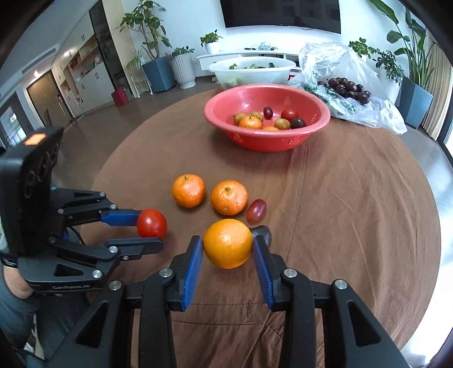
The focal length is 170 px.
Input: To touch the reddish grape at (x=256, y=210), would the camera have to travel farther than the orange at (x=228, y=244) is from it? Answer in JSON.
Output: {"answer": "yes"}
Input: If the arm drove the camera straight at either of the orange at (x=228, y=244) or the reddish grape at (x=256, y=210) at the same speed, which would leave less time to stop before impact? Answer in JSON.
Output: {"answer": "the orange"}
